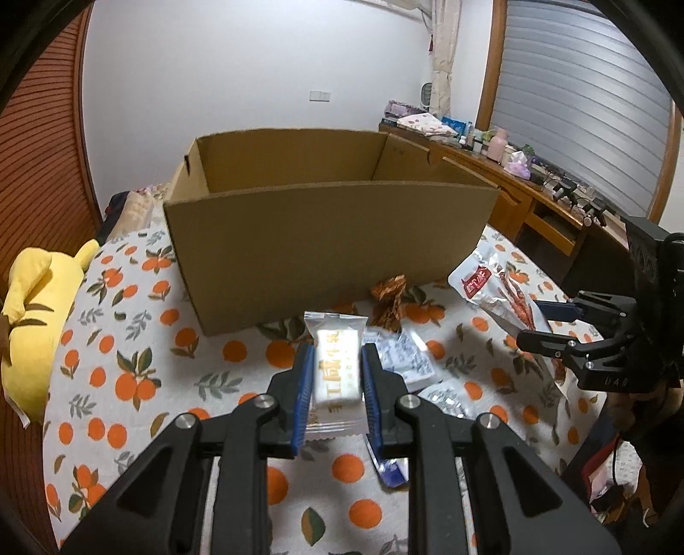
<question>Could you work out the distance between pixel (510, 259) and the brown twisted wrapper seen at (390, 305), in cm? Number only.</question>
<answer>27</answer>
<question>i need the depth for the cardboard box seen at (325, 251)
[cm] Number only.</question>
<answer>19</answer>
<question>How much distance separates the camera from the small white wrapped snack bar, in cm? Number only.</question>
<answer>11</answer>
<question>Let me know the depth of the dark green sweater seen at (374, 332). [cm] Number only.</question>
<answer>Not in the image.</answer>
